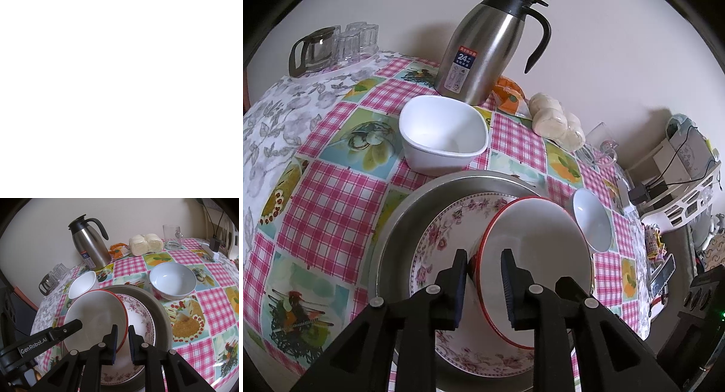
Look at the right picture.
**Question:** What depth would a depth sensor at the camera report for the floral plate at (448, 229) (centimetres)? No need to be exact.
**Answer:** 17 cm

**Question:** camera to the square white bowl at (442, 135) distance pls
Answer in centimetres. No need to be exact.
**Answer:** 26 cm

**Question:** Please give distance of the desk at (327, 187) from the metal basin at (399, 229). Answer in centimetres. No need to be exact.
**Answer:** 13 cm

**Question:** Compare the metal basin at (399, 229) with the desk at (327, 187): which one is closer to the camera?
**Answer:** the metal basin

**Question:** Which is closer: point (388, 350), point (452, 295)?
**Answer:** point (388, 350)

**Question:** Measure point (510, 162) to the square white bowl at (442, 135), straight line. Answer in centimetres. No need to be exact.
**Answer:** 12 cm

**Question:** Could you estimate how far point (572, 251) is from the camera (centimetres)? No need to be exact.
**Answer:** 15 cm

